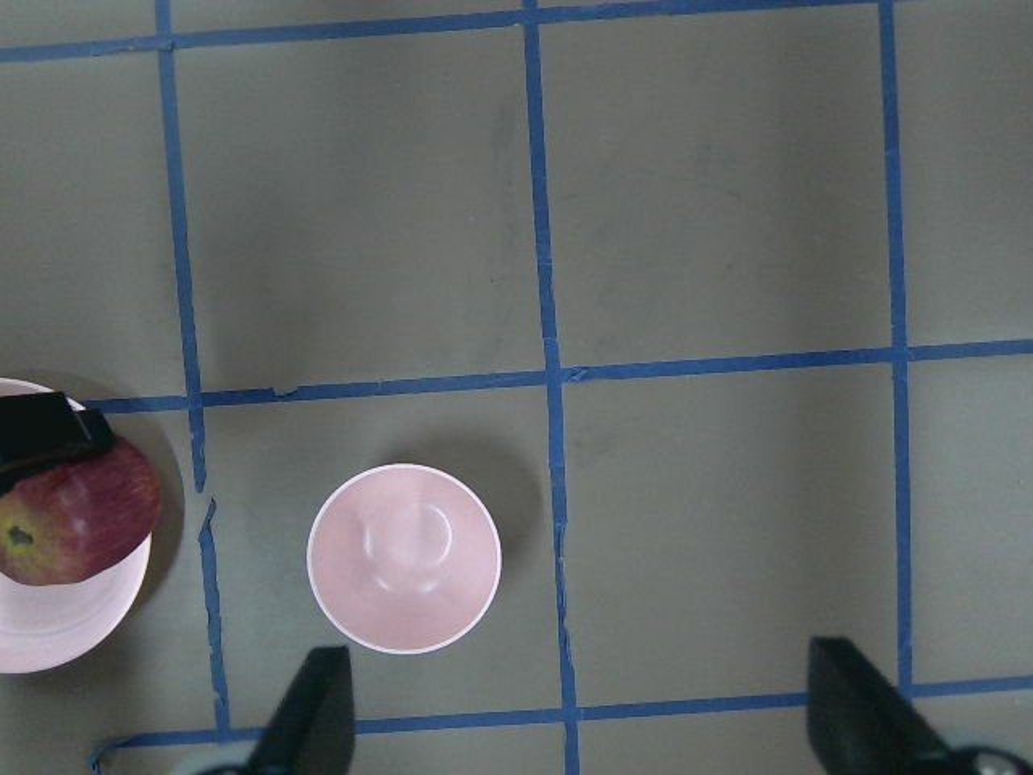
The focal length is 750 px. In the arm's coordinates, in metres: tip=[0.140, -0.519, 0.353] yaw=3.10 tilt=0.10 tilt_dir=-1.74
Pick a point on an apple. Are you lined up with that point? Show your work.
Apple: at (76, 517)
Spot straight below the gripper: (536, 471)
Error right in the image ≈ -0.275 m
Error up in the image ≈ -0.014 m
Image right, in the arm's axes = (cos(yaw), sin(yaw)) = (cos(3.10), sin(3.10)) = (-0.999, 0.042)
Image up, in the arm's axes = (-sin(yaw), cos(yaw)) = (-0.042, -0.999)
Move = error right × image right + error up × image up = -0.275 × (-0.999, 0.042) + (-0.014) × (-0.042, -0.999) = (0.275, 0.002) m
New position = tip + move = (0.140, -0.519) + (0.275, 0.002) = (0.415, -0.517) m
Distance to move = √(0.275² + 0.002²) = 0.275 m
Lined up (within 0.02 m)? 0.275 ≥ 0.02, so no
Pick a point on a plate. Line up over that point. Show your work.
Plate: at (404, 541)
Spot straight below the gripper: (536, 471)
Error right in the image ≈ -0.091 m
Error up in the image ≈ -0.046 m
Image right, in the arm's axes = (cos(yaw), sin(yaw)) = (cos(3.10), sin(3.10)) = (-0.999, 0.042)
Image up, in the arm's axes = (-sin(yaw), cos(yaw)) = (-0.042, -0.999)
Move = error right × image right + error up × image up = -0.091 × (-0.999, 0.042) + (-0.046) × (-0.042, -0.999) = (0.093, 0.042) m
New position = tip + move = (0.140, -0.519) + (0.093, 0.042) = (0.233, -0.477) m
Distance to move = √(0.093² + 0.042²) = 0.102 m
Lined up before moving (within 0.02 m)? 0.102 ≥ 0.02, so no
